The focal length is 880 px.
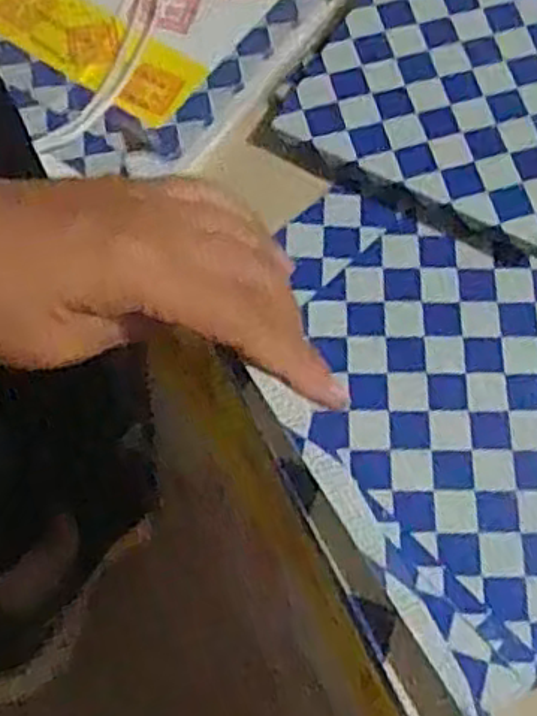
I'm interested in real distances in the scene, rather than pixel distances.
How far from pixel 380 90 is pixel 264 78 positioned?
0.128m

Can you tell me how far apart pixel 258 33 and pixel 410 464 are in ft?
1.643

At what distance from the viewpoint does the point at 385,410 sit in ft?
2.615

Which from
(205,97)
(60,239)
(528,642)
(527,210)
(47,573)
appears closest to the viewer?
(60,239)

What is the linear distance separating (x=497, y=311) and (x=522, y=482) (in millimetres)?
167

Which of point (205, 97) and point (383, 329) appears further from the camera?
point (205, 97)

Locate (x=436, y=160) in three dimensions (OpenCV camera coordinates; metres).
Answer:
(0.166, -0.195, 0.844)

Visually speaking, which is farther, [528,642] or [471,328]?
[471,328]

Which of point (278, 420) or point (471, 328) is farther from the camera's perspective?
point (471, 328)

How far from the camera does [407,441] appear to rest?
78.6cm

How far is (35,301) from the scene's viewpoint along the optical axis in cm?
29.2

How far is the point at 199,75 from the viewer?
3.045 feet

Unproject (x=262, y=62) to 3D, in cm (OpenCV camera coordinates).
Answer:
(-0.6, -32.0, 93.4)

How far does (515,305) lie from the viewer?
32.59 inches

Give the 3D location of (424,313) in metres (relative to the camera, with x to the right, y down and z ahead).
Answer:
(0.151, -0.044, 0.835)

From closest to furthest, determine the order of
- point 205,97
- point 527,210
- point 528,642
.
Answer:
point 528,642 → point 527,210 → point 205,97

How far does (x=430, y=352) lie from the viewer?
32.27 inches

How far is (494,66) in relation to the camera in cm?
87.7

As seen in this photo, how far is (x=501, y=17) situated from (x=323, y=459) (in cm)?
76.5

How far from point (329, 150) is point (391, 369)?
23.1 cm

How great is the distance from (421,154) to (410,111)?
5.4cm

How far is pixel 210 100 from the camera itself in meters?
0.919

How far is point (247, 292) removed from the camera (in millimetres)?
302
